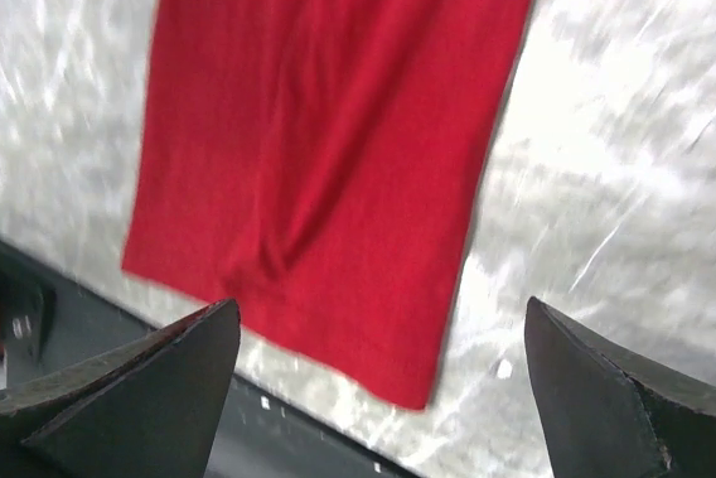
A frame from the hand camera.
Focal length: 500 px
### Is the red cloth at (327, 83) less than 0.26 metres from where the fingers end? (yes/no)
yes

